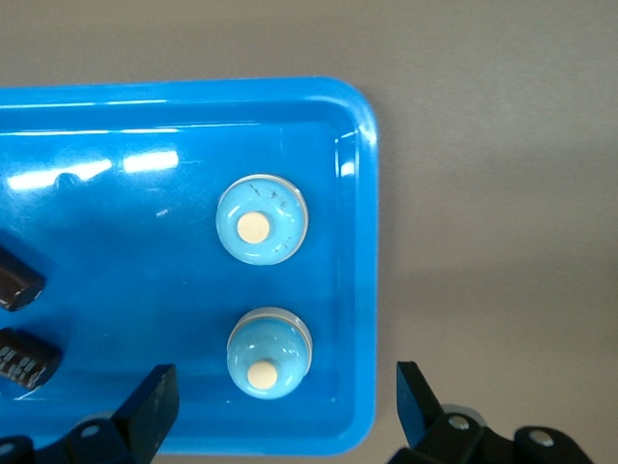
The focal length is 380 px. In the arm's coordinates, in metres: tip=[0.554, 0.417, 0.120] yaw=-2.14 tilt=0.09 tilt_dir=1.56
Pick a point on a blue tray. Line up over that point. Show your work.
Blue tray: at (117, 173)
Where the gripper would land: (306, 288)
Gap right in the image ≈ -0.137 m
Gap up in the image ≈ 0.087 m
Image right, in the arm's axes = (cos(yaw), sin(yaw)) = (cos(-2.14), sin(-2.14)) = (-0.539, -0.842)
Image up, in the arm's axes = (-sin(yaw), cos(yaw)) = (0.842, -0.539)
Move = gap right × image right + gap up × image up = -0.137 × (-0.539, -0.842) + 0.087 × (0.842, -0.539) = (0.147, 0.068) m
New position = tip + move = (0.554, 0.417) + (0.147, 0.068) = (0.701, 0.485) m
Distance to move = √(0.147² + 0.068²) = 0.162 m
Lined up before moving (within 0.02 m)? 0.162 ≥ 0.02, so no
